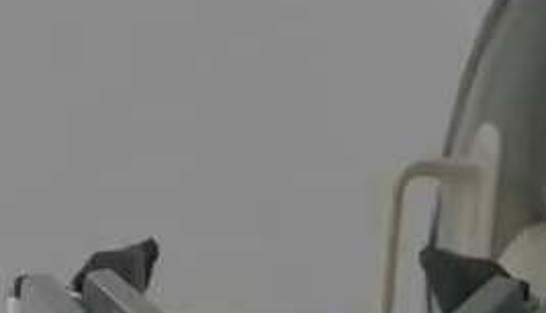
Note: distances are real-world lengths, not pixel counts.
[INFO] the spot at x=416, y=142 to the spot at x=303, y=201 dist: 11 centimetres
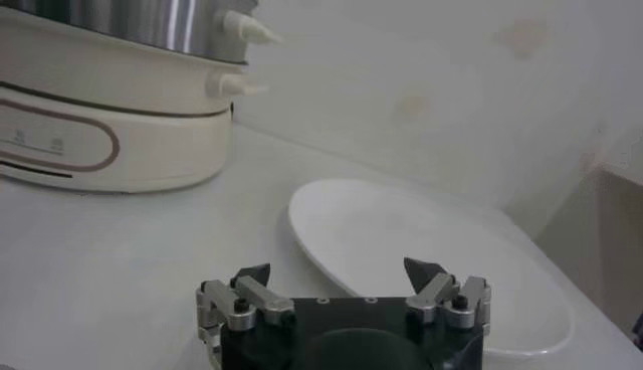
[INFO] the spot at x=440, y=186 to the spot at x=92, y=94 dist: 63 centimetres
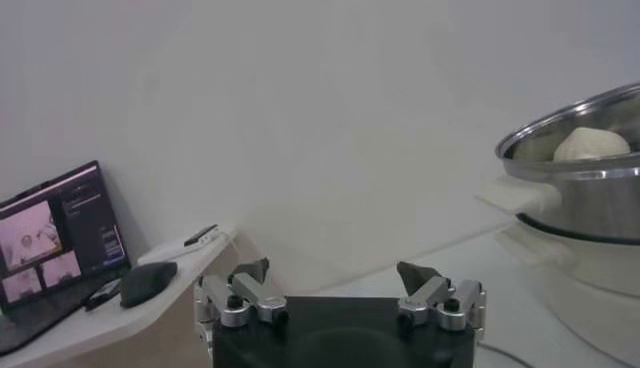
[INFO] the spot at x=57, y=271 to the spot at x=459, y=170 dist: 90 centimetres
